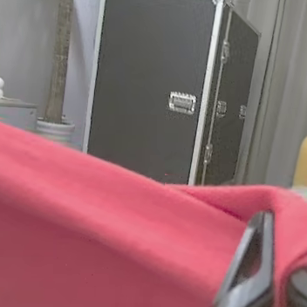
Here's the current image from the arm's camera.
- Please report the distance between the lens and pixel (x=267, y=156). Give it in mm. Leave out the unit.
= 3402
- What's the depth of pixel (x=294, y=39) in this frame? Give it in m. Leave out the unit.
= 3.278
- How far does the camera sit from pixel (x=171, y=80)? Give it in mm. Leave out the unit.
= 2515
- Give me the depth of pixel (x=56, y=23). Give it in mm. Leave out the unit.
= 3598
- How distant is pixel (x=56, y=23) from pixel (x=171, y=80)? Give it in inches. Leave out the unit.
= 57.2
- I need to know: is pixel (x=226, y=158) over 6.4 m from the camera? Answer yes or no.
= no
